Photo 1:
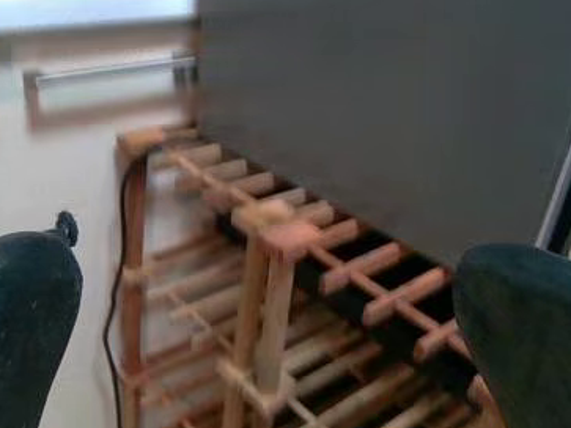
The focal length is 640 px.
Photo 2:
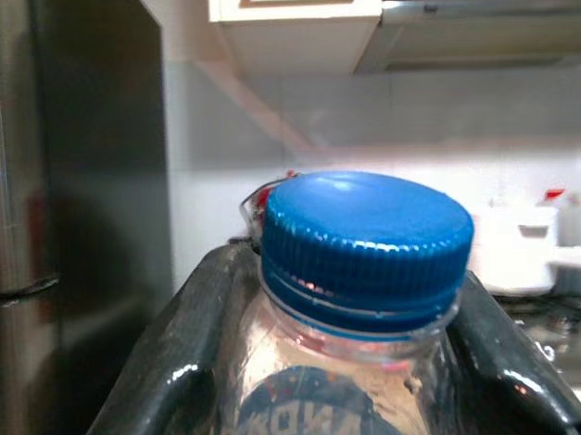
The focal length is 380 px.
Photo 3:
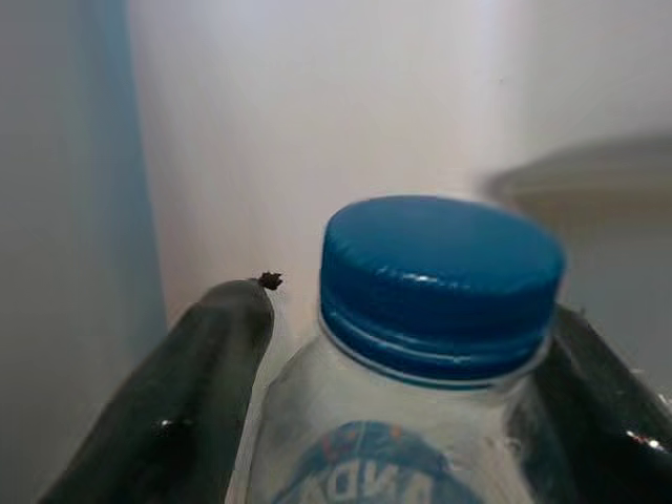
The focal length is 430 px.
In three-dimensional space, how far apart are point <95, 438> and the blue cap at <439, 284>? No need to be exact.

6 cm

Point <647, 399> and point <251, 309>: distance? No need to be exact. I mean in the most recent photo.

6 cm

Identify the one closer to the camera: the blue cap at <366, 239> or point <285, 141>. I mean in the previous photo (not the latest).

the blue cap at <366, 239>

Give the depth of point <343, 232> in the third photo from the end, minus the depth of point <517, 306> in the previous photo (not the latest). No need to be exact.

-18 cm

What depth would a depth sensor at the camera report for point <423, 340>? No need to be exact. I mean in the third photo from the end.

48 cm

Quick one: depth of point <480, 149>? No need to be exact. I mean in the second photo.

97 cm

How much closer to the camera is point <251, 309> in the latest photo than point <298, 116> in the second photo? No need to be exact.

90 cm

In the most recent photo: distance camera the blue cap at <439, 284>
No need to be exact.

6 cm

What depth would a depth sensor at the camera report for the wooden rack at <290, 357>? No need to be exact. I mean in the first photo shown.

64 cm

